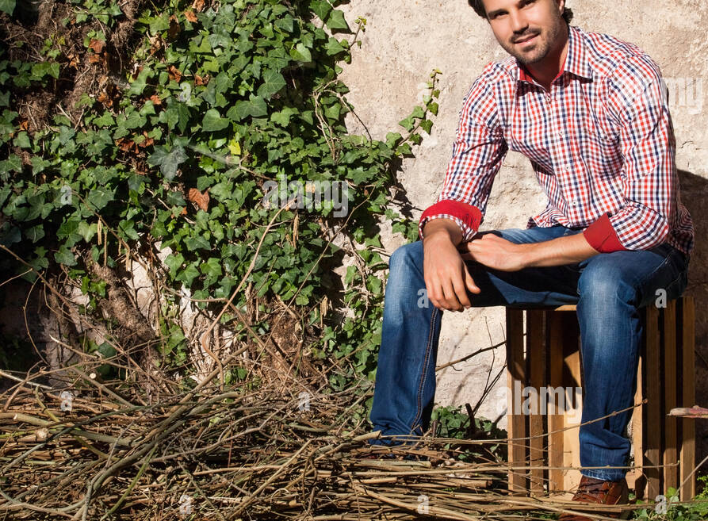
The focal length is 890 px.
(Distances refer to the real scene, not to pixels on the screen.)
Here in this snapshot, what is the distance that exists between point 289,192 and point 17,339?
1440 millimetres

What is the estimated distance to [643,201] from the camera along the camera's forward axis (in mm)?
2751

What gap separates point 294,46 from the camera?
3983 millimetres

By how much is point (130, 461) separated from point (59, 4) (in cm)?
254

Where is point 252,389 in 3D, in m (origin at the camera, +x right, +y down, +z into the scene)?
(-0.38, 0.48, 3.34)

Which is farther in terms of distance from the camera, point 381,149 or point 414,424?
point 381,149

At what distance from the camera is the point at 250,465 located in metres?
2.44

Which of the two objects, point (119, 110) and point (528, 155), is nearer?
point (528, 155)

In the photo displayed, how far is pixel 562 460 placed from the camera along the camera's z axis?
3266 millimetres

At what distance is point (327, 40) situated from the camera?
405 centimetres

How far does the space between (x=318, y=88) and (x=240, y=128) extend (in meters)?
0.41

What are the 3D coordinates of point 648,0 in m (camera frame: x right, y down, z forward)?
(1.23, -1.09, 3.77)

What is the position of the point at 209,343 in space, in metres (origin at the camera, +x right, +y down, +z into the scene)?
(-0.66, 0.38, 4.09)

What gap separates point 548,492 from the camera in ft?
9.32

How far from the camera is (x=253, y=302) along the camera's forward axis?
4.03 metres

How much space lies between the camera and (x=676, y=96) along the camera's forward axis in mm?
3771

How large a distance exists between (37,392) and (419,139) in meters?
2.10

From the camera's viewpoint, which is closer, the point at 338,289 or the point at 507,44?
the point at 507,44

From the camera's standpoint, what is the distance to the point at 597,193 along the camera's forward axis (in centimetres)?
304

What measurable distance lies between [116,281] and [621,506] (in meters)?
2.54

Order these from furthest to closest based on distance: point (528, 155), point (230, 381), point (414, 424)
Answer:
1. point (230, 381)
2. point (528, 155)
3. point (414, 424)

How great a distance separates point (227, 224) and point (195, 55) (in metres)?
0.79

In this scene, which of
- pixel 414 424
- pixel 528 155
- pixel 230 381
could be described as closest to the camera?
pixel 414 424
